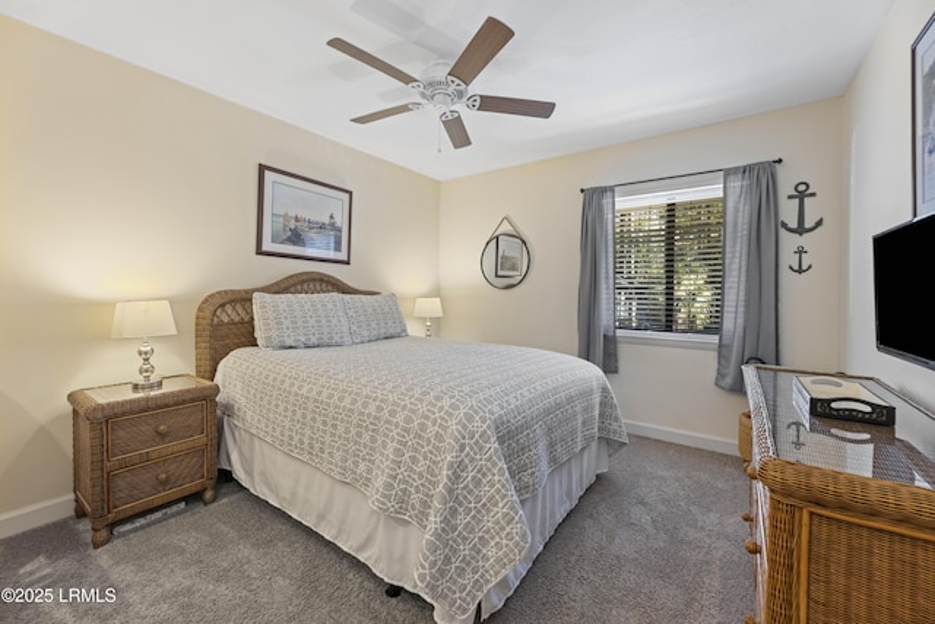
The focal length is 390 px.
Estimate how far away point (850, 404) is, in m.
1.24
